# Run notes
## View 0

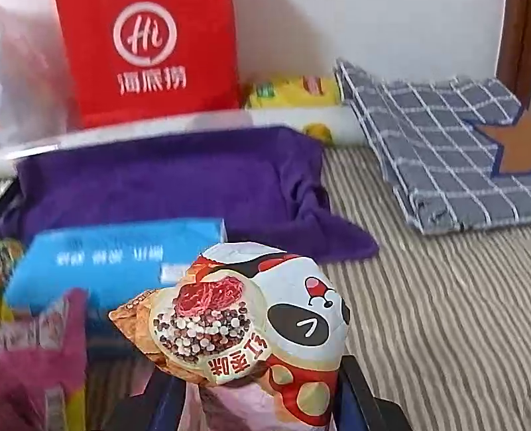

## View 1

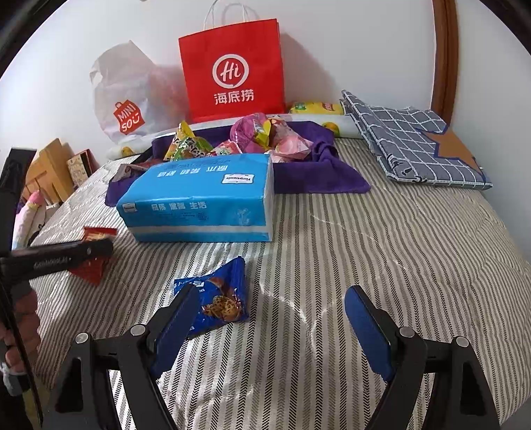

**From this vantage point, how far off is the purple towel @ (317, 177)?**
249 mm.

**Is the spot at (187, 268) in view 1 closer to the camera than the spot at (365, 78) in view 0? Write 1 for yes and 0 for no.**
1

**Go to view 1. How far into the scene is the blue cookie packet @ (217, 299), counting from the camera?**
142 mm.

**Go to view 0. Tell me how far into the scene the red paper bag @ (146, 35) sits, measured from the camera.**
472 mm.

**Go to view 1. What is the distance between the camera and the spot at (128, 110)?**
422 mm.

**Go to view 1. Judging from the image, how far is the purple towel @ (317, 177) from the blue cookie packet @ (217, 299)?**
177 mm.

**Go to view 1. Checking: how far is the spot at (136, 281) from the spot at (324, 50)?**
615 mm.

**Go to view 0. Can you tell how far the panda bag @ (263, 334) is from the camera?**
93 mm.

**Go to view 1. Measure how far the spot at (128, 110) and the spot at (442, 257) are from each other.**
668 mm.

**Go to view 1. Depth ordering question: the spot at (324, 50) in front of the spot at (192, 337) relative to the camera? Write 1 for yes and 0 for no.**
0

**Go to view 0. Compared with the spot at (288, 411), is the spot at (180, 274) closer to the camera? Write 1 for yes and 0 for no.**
0

